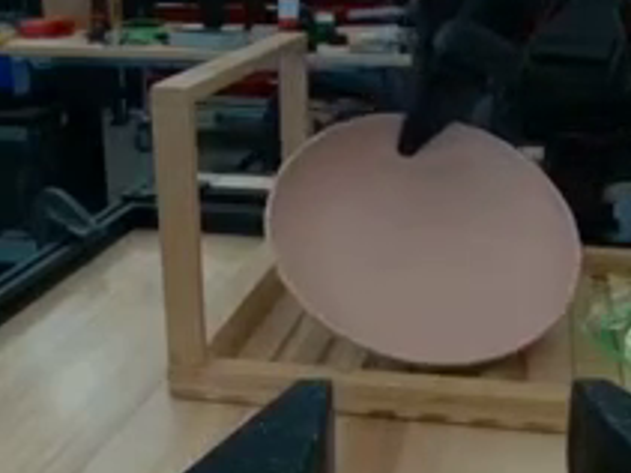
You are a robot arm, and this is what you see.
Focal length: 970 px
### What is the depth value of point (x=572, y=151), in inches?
28.8in

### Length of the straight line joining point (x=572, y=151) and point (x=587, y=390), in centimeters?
65.8cm

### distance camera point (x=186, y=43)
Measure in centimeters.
296.0cm

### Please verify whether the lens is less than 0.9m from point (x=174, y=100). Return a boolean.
true

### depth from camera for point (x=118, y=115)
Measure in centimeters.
372.3cm

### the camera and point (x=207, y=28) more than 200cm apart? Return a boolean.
true

